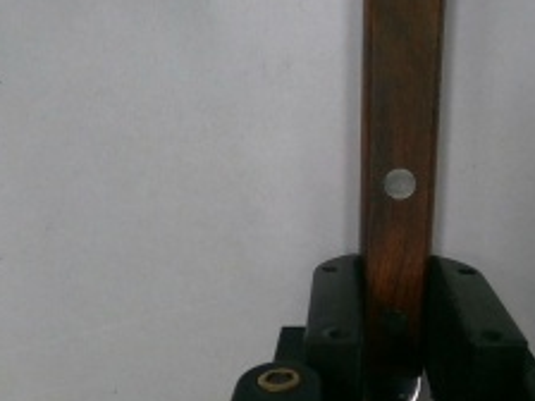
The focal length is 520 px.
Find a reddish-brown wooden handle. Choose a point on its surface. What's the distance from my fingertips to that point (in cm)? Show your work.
Where the fingertips would meet: pixel (382, 290), depth ≈ 11.2 cm
Reddish-brown wooden handle: pixel (402, 44), depth ≈ 8.0 cm
Forward = object depth - fingertip depth = 8.0 - 11.2 = -3.2 cm
Right of the fingertips ≈ 0.1 cm
Down from the fingertips ≈ -4.0 cm
Total distance = √(forward² + right² + down²) = √((-3.2)² + 0.1² + (-4.0)²) = 5.1 cm
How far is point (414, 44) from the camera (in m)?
0.08
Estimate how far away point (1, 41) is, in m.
0.10
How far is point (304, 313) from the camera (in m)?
0.10
